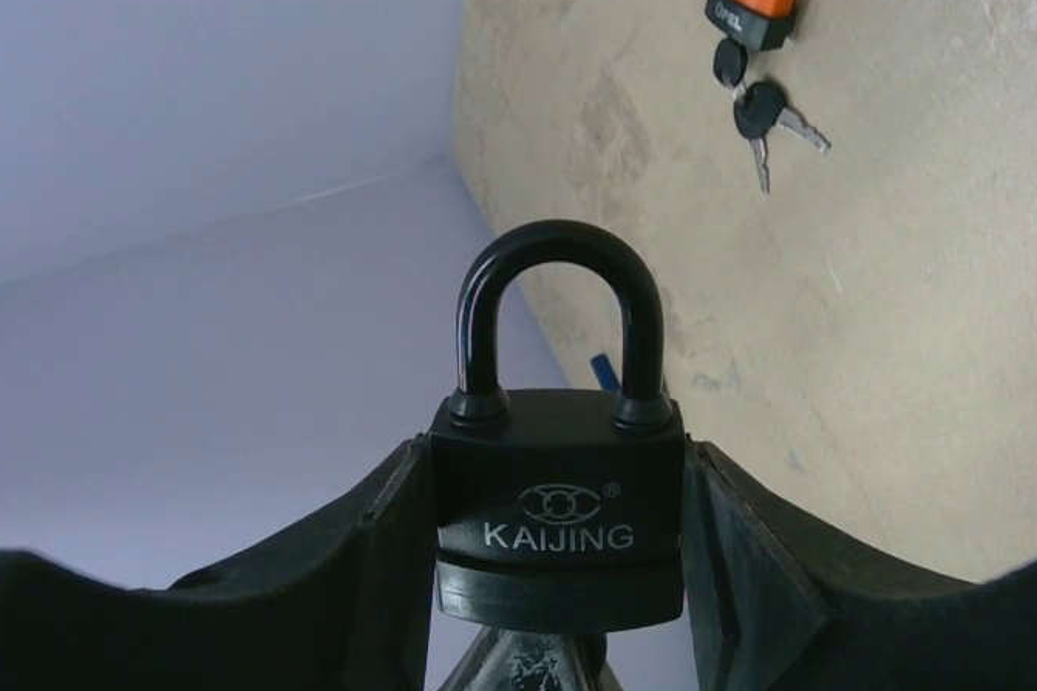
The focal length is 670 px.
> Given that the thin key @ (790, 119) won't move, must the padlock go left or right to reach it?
right
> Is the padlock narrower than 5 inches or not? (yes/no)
yes
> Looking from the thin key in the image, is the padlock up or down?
down
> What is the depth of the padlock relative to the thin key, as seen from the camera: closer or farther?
closer
